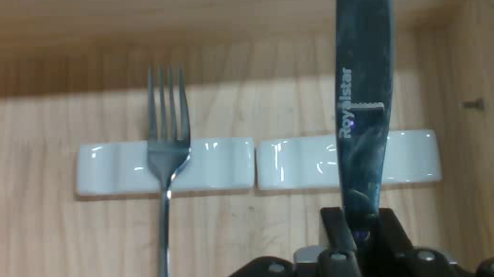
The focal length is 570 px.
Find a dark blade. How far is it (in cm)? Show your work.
Pixel: (363, 0)
Opposite edges: (336, 77), (392, 77)
Apparent size = 392 - 336 = 56 px
True size ≈ 1.6 cm
Depth = focal length * true size / apparent size = 570 * 1.6 / 56 = 16.3 cm
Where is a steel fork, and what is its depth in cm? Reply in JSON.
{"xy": [168, 151], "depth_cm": 35.7}
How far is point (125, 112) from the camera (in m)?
0.377
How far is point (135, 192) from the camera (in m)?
0.356
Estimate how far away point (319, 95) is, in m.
0.373
